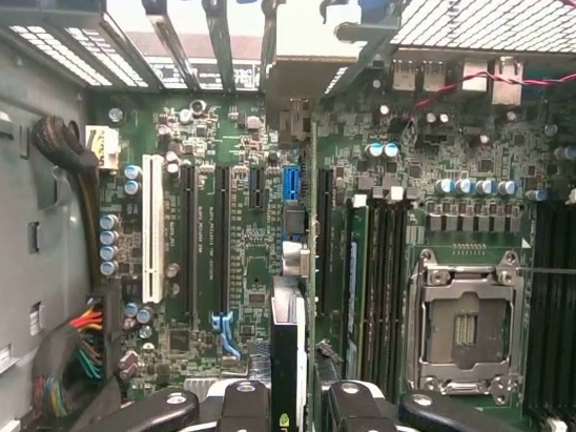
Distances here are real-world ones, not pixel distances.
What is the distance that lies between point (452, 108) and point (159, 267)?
0.201 meters

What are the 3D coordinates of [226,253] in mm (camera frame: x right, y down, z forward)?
(-38, 23, 251)

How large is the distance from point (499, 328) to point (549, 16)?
0.599ft

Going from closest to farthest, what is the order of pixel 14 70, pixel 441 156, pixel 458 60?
pixel 14 70 < pixel 458 60 < pixel 441 156

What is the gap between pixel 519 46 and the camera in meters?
0.220

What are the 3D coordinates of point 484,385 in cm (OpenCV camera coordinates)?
(12.7, 11.0, 26.9)

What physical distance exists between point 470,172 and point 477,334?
104 mm

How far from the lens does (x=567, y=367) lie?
274mm

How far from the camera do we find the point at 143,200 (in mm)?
235

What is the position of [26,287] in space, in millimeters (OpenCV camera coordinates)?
(-118, 32, 180)

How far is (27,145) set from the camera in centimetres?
18.0

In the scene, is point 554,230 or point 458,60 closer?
point 458,60

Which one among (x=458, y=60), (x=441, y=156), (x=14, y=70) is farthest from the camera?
(x=441, y=156)

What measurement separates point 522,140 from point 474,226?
6.3 centimetres

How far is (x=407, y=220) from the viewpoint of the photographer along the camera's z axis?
0.258m

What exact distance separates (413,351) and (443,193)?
0.102 metres

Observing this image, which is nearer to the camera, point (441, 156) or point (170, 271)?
point (170, 271)

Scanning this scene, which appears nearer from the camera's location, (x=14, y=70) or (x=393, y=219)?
(x=14, y=70)

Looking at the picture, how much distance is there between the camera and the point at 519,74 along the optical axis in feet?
0.769

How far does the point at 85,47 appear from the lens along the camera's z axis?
17.0 cm

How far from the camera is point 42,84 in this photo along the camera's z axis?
191 millimetres

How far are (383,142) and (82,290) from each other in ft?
0.663

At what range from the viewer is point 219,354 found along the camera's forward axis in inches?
10.04
